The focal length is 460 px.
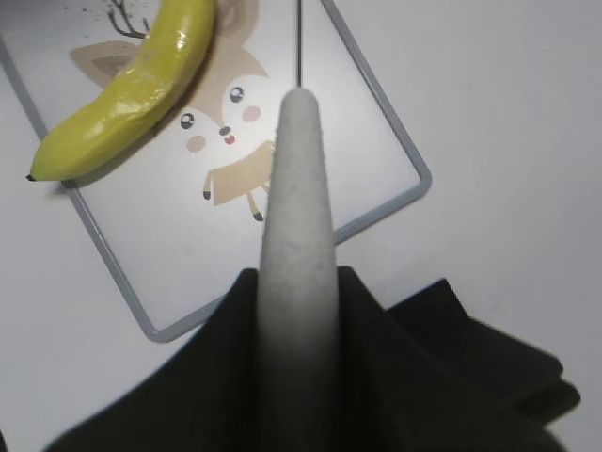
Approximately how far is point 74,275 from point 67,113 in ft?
0.369

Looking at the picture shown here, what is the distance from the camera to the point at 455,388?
0.066 meters

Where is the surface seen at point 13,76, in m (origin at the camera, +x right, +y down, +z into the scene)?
(-0.203, -0.093, 0.326)

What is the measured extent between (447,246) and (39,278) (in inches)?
11.09

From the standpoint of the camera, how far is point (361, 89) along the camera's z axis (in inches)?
12.51

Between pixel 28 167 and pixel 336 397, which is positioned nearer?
pixel 336 397

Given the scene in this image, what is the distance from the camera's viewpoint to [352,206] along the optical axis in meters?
0.314

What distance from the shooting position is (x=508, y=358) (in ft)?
0.739

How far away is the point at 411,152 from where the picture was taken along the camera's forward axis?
315 mm

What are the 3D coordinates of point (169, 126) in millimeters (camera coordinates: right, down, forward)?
(-92, -57, 320)

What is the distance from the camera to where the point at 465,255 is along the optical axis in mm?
315

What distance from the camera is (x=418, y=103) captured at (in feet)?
1.047

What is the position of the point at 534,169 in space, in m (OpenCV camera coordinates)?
(0.157, -0.027, 0.315)

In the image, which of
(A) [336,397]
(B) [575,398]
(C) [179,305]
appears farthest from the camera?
(C) [179,305]

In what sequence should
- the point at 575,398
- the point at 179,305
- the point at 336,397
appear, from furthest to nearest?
the point at 179,305, the point at 575,398, the point at 336,397

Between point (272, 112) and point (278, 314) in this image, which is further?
point (272, 112)

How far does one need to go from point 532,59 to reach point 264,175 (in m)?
0.199

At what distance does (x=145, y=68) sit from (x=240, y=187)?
96 millimetres

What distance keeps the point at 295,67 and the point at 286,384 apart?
26.5 cm

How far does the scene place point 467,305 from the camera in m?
0.314

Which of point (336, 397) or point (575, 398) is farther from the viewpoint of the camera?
point (575, 398)

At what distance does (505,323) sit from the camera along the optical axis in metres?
0.313

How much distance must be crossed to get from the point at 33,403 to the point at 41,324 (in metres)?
0.055
